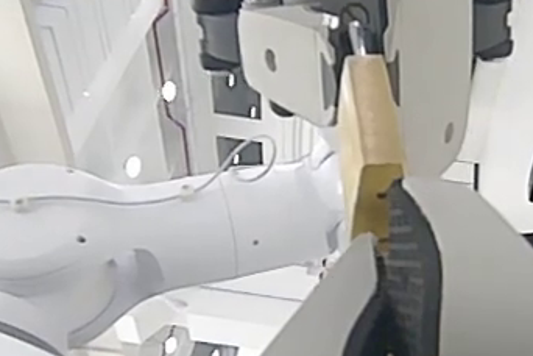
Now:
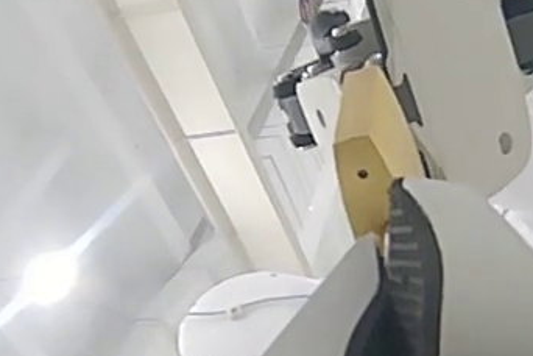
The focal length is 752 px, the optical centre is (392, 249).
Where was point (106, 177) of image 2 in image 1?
out of view
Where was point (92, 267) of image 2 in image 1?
out of view
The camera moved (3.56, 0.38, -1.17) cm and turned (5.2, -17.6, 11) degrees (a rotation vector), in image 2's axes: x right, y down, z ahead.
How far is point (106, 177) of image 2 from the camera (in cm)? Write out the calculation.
Same point in image 1: out of view, so can't triangulate
Estimated depth ≈ 408.2 cm
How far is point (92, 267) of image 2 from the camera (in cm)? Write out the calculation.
Same point in image 1: out of view, so can't triangulate
Estimated depth ≈ 398.7 cm
